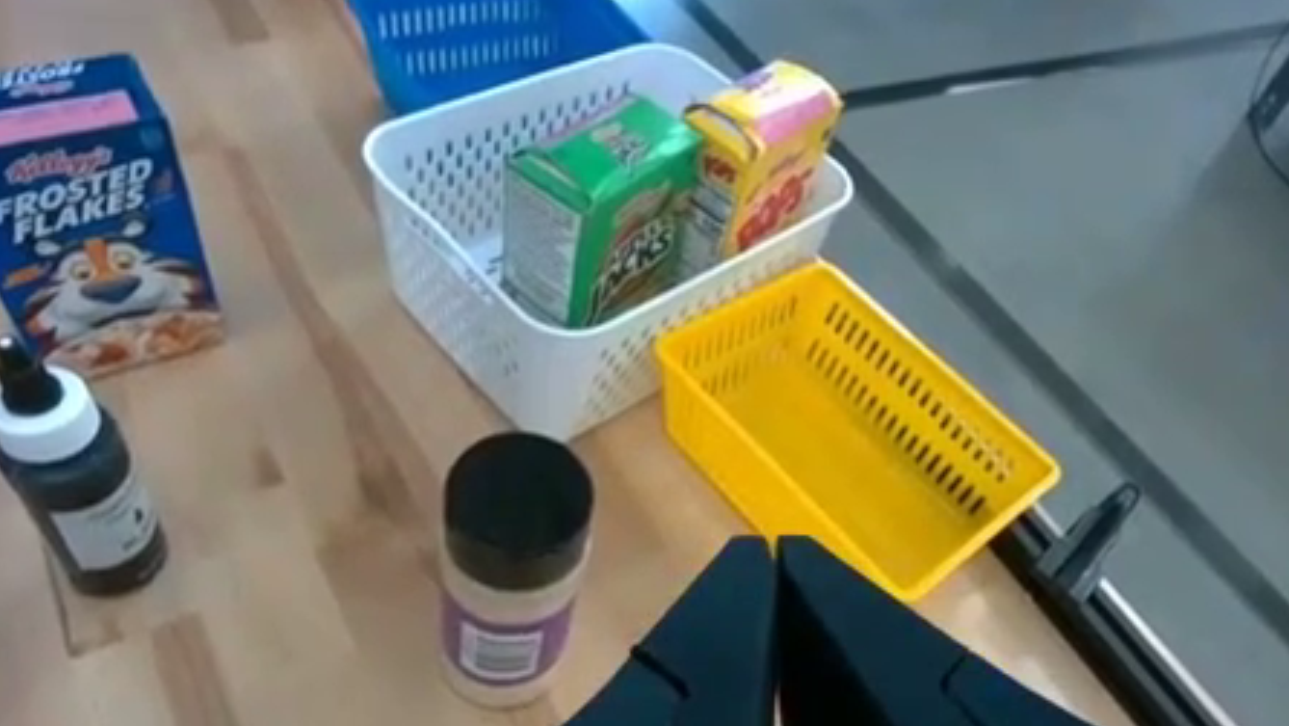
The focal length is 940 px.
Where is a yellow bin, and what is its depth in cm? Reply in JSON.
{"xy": [828, 420], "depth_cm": 46.5}
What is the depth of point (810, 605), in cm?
8.6
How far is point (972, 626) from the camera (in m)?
0.41
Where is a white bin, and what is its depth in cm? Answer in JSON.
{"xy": [565, 377], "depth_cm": 38.0}
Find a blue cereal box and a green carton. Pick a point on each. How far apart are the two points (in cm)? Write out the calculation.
Blue cereal box: at (44, 137), depth ≈ 31.3 cm
Green carton: at (602, 183), depth ≈ 34.5 cm
Difference across the image ≈ 18.4 cm
Depth difference = 34.5 - 31.3 = 3.2 cm
Total distance = √(difference across the image² + depth difference²) = √(18.4² + 3.2²) = 18.7 cm
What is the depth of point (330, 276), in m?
0.46
